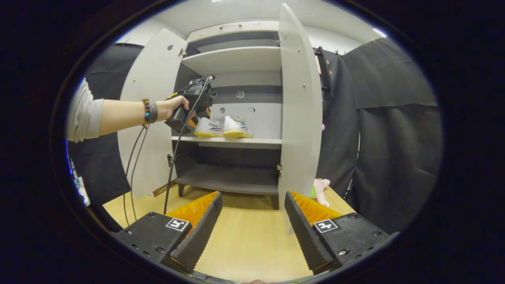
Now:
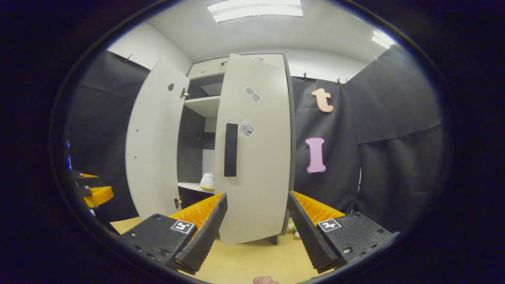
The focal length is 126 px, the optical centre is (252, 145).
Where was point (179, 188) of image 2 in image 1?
[173, 143]
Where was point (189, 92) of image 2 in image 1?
[187, 52]
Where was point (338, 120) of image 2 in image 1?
[336, 84]
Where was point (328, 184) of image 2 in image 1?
[327, 146]
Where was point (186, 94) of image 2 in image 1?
[184, 53]
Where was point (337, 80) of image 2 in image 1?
[336, 51]
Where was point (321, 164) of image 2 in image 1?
[320, 124]
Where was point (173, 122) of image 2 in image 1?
[170, 77]
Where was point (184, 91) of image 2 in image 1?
[182, 51]
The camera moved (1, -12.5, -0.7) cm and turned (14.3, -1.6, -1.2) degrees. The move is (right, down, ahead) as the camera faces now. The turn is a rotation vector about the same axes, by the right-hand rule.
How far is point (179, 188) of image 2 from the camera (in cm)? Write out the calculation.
Match in image 1: (173, 143)
Lens distortion: too large to triangulate
Depth ≈ 48.8 cm
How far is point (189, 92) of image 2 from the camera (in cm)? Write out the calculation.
Match in image 1: (187, 52)
Lens distortion: too large to triangulate
Depth ≈ 54.3 cm
